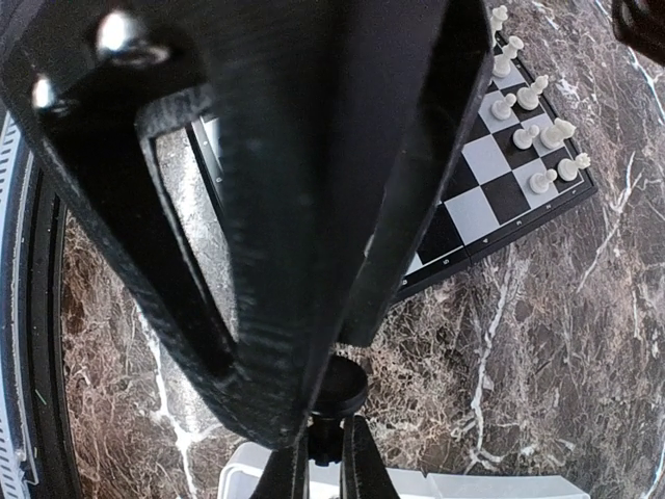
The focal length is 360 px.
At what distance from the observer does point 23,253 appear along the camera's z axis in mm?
245

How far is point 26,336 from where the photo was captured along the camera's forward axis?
0.23m

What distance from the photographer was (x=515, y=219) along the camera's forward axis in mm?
228

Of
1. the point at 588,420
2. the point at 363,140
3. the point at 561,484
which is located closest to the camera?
the point at 363,140

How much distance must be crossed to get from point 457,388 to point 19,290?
0.38m

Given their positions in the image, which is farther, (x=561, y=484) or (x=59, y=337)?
(x=59, y=337)

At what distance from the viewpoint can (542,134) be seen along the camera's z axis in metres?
0.23

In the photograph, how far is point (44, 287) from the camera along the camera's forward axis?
0.24m

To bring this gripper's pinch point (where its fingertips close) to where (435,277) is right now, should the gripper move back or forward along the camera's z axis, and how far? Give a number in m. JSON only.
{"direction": "forward", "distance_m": 0.130}

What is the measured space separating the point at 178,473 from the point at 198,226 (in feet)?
0.63

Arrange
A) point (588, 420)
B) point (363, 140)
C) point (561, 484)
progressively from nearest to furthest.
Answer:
point (363, 140)
point (561, 484)
point (588, 420)

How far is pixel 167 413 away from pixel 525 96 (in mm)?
367

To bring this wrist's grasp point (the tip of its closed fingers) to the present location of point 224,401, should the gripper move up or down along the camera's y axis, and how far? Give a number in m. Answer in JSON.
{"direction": "up", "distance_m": 0.027}

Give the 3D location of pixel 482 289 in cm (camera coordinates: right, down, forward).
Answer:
(11.5, 2.8, 23.8)

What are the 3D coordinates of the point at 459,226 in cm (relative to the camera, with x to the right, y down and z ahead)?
(9.2, -1.6, 22.8)

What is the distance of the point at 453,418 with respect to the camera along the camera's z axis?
225 mm

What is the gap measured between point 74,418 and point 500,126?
1.369 feet

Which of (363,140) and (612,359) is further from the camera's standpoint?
(612,359)

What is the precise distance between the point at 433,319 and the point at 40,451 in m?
0.37

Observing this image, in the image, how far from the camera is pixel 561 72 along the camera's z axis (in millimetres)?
264

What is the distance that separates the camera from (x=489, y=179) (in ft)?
0.76

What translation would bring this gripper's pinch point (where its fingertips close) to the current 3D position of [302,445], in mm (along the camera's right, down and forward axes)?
(-5, -7, -19)

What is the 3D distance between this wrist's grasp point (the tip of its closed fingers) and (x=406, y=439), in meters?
0.16

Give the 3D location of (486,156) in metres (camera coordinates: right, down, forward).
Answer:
(0.119, -0.068, 0.234)

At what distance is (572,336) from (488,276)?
0.306 feet

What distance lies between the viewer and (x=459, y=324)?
234 mm
